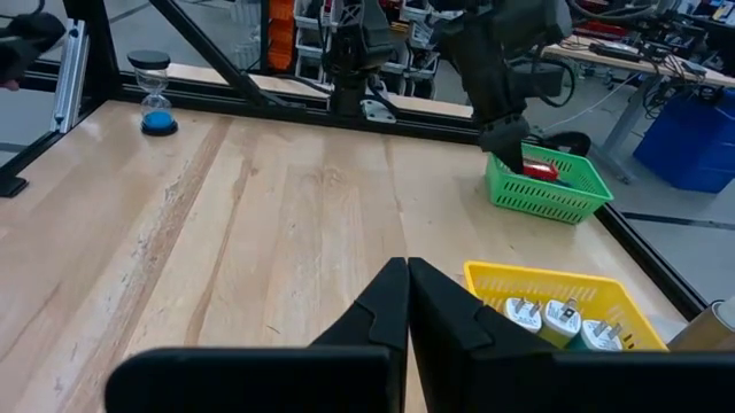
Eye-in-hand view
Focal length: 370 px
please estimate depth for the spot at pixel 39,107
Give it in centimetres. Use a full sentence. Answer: In this image, the depth of the spot at pixel 39,107 is roughly 50.4 centimetres.
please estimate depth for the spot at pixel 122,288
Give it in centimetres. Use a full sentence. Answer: In this image, the depth of the spot at pixel 122,288 is roughly 30.7 centimetres.
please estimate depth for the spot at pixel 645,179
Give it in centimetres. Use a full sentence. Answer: In this image, the depth of the spot at pixel 645,179 is roughly 277.5 centimetres.
